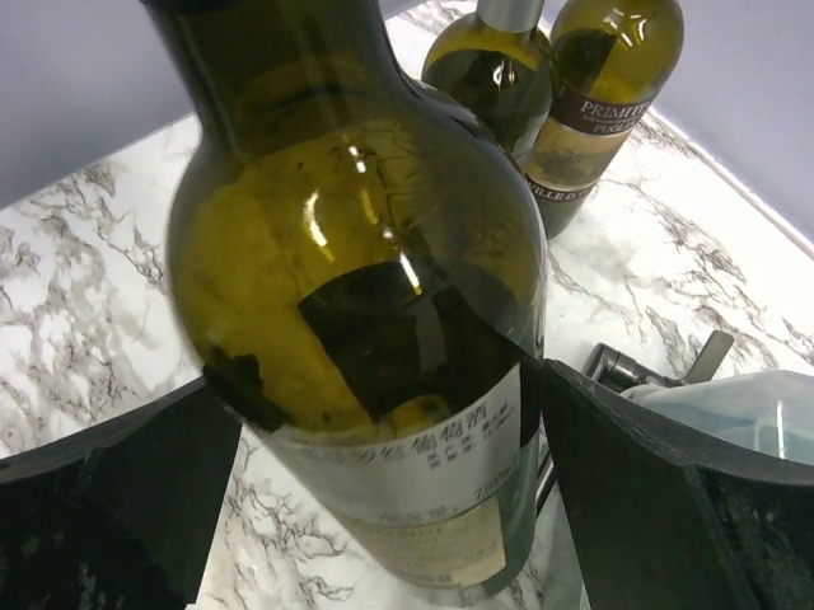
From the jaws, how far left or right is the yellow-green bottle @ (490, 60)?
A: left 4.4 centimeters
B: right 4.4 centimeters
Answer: B
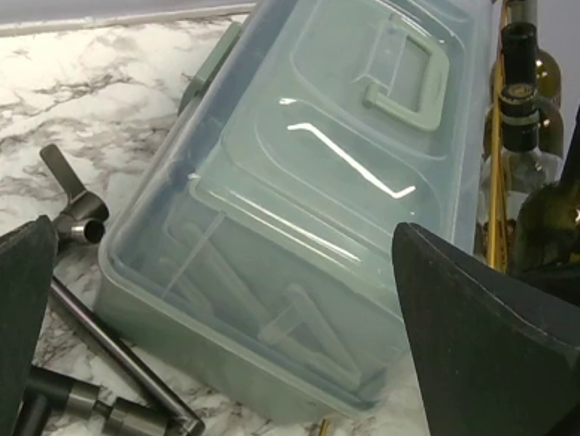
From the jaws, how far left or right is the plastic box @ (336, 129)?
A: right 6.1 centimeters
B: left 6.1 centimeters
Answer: A
